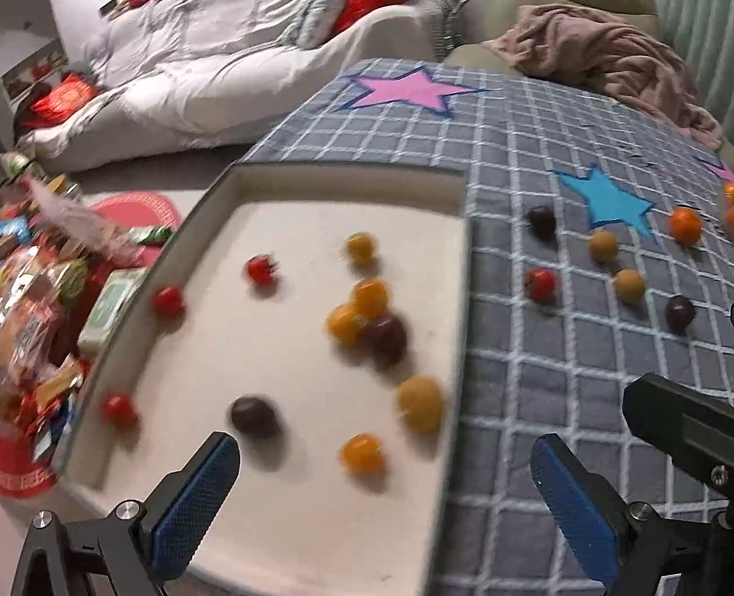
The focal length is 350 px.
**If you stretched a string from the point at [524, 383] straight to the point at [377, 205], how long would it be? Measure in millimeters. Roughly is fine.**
Close to 180 millimeters.

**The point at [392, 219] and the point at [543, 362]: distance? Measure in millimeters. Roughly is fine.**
Roughly 155 millimeters in a straight line.

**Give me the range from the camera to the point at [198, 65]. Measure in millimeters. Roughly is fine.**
That's 1154 millimeters.

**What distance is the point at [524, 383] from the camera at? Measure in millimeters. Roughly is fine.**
About 186 millimeters.

